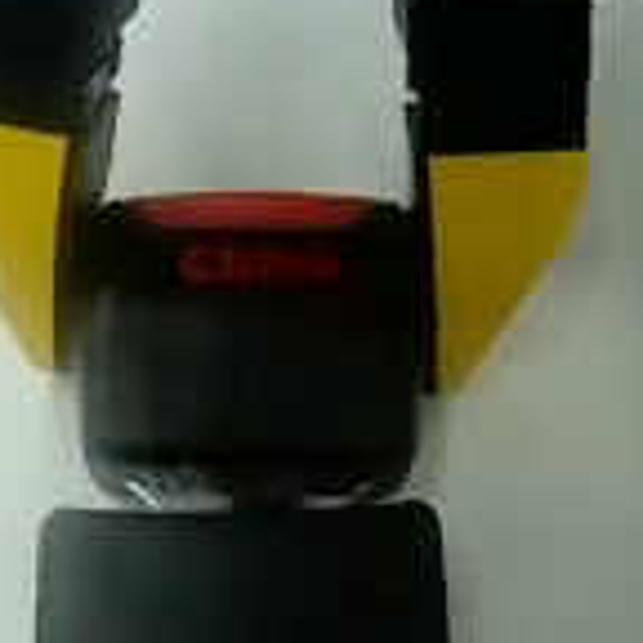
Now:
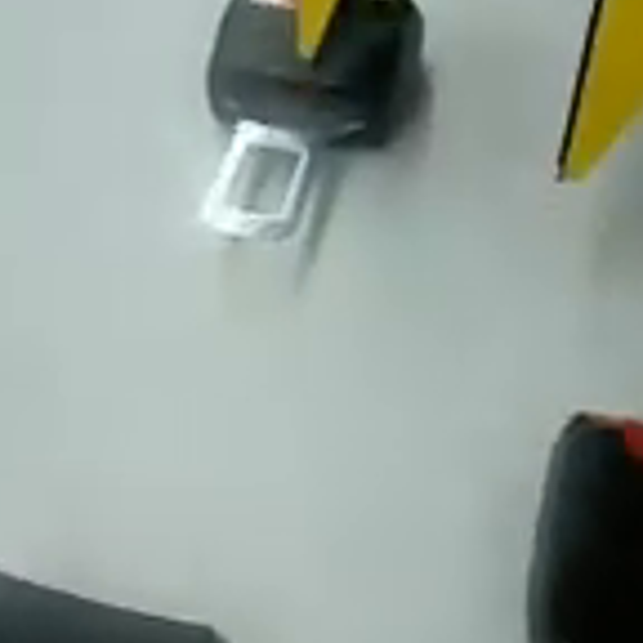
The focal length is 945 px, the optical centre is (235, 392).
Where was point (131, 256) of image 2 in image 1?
out of view
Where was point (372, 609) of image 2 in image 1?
out of view
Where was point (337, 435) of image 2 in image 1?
out of view
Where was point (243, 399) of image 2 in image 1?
out of view
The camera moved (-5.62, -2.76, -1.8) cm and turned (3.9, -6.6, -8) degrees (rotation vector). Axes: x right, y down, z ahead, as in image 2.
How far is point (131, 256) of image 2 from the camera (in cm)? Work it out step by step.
Match in image 1: out of view, so can't triangulate
Depth: about 21.7 cm
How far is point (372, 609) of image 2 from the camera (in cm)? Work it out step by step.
Match in image 1: out of view, so can't triangulate
Depth: about 17.3 cm
